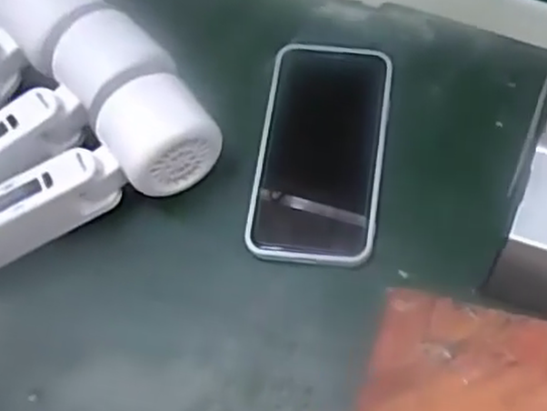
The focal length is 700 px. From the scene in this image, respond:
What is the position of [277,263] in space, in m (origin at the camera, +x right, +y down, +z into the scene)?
(0.003, 0.033, 0.406)

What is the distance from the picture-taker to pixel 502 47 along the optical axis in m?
0.457

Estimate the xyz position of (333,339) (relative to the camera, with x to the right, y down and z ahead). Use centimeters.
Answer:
(3.3, 7.5, 38.9)

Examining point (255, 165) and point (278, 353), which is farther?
point (255, 165)

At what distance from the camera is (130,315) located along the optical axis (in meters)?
0.410

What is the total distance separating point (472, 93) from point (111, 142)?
8.83 inches

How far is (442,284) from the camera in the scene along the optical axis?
1.294 ft

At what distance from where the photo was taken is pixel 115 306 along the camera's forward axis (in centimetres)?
41.3

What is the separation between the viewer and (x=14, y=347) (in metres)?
0.414

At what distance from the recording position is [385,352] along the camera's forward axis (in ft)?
1.125

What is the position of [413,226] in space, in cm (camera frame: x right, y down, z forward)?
(8.5, 1.3, 42.0)

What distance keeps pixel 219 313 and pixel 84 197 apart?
99 millimetres

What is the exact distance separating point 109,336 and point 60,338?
0.092 ft

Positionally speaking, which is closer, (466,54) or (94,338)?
(94,338)

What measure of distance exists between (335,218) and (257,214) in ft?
0.151

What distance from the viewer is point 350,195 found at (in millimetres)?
415

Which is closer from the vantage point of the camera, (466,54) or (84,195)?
(84,195)

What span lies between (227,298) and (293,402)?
0.069 m

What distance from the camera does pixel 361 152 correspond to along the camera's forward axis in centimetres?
42.3

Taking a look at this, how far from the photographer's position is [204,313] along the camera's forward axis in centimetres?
40.3

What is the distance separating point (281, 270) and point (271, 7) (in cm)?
18.6
